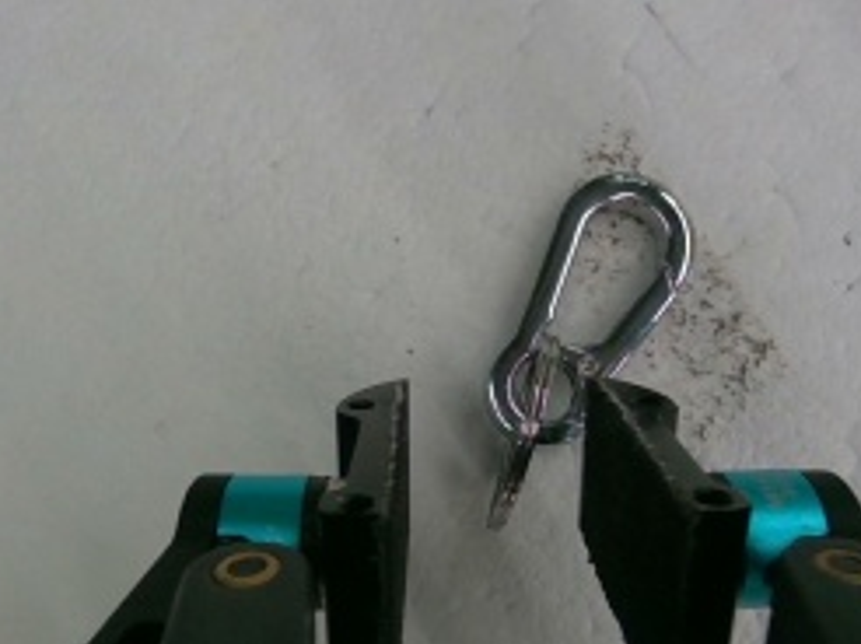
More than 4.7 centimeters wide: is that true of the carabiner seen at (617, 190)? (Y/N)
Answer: N
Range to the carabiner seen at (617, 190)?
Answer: It's roughly 12.8 centimeters from the lens.
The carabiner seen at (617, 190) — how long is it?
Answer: It comes to about 4.7 centimeters.
